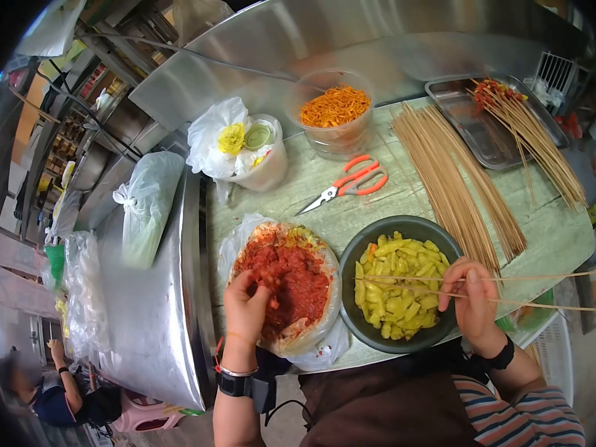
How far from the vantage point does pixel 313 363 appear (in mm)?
346

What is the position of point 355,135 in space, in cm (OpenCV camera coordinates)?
(10.7, -17.0, 40.7)

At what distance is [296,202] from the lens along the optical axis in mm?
491

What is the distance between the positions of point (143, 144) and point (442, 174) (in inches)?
26.75

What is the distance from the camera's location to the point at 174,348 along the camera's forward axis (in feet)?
1.137

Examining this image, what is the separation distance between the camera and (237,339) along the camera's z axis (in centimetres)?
28.1

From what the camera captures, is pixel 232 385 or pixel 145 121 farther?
pixel 145 121

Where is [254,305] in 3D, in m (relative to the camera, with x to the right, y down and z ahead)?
(-0.064, 0.116, 0.310)

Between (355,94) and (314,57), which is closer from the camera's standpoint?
(355,94)

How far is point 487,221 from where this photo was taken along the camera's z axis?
330 mm

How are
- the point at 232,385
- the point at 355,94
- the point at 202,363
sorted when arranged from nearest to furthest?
the point at 232,385
the point at 202,363
the point at 355,94

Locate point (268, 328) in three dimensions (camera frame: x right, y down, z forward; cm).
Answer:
(-5.5, 18.5, 37.5)

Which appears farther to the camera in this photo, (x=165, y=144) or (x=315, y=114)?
(x=165, y=144)

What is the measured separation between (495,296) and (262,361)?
1.262ft

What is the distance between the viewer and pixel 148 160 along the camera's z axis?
420mm

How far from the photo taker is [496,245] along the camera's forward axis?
0.315 m

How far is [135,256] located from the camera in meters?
0.412

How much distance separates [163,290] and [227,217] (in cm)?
24.0

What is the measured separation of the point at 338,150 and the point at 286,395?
3.417 feet

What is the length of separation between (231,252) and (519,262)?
591mm

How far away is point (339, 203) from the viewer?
1.491ft

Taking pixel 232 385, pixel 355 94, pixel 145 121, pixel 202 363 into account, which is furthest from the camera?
pixel 145 121

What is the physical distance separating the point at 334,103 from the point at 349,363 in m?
0.494
